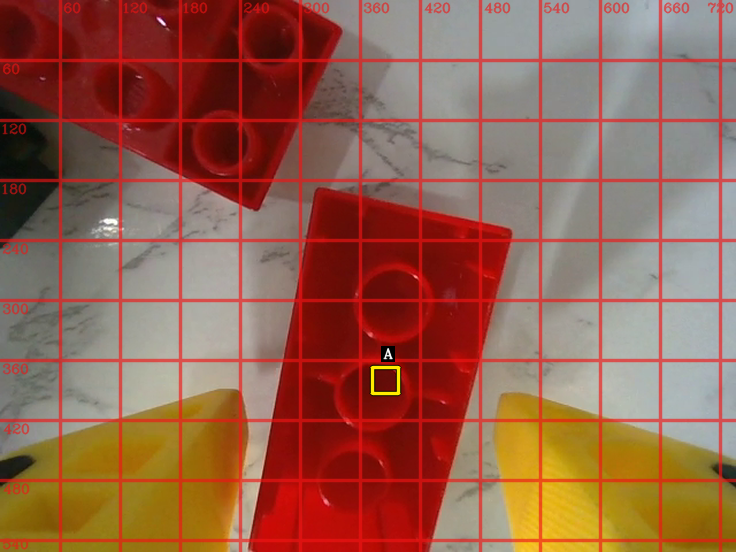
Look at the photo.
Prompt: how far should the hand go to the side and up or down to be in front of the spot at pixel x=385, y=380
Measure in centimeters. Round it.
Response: Right 0 cm and up 2 cm

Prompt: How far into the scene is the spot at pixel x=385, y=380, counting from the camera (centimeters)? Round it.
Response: About 7 cm

